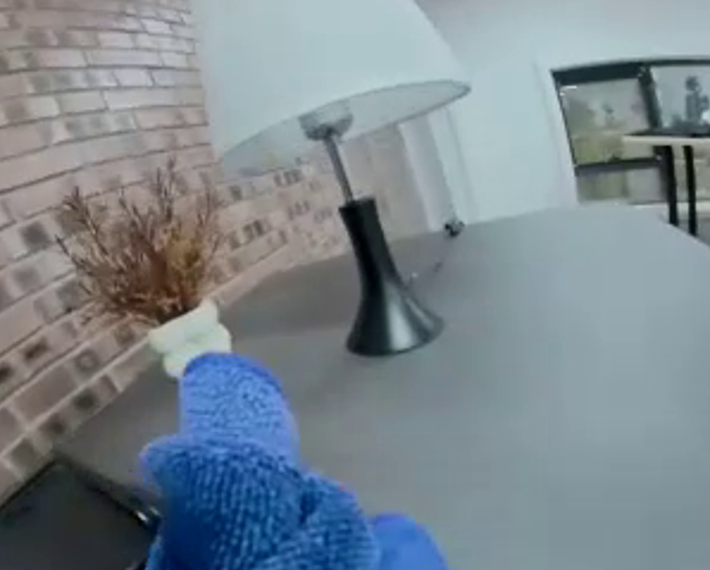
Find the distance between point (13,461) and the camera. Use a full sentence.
Relative to the camera, point (13,461) sits at a depth of 342 millimeters.
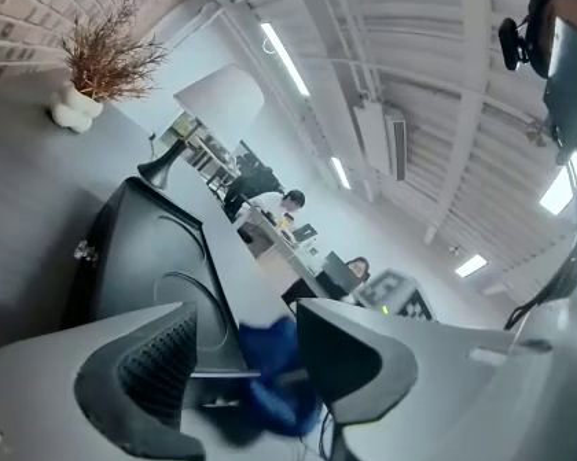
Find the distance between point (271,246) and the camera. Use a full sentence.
Relative to the camera, point (271,246) sits at a depth of 2277 millimeters.
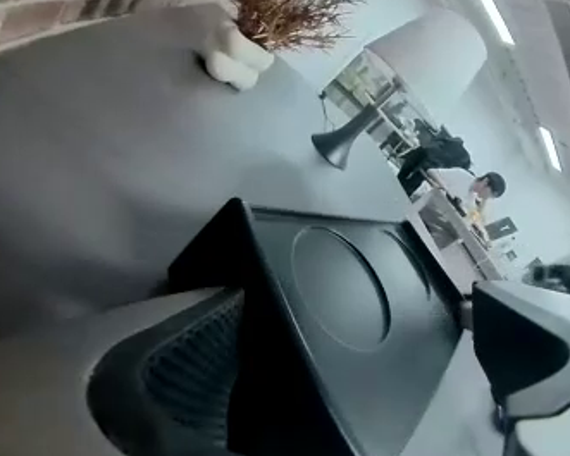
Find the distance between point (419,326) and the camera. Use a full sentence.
Relative to the camera, point (419,326) sits at a depth of 178 millimeters.
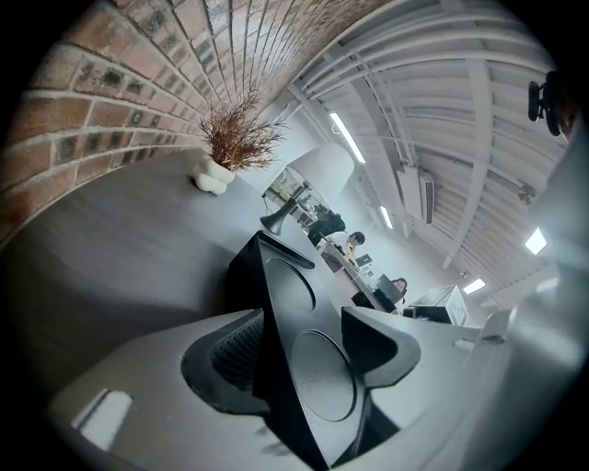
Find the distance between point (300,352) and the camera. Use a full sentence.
Relative to the camera, point (300,352) sits at a depth of 90 millimeters.
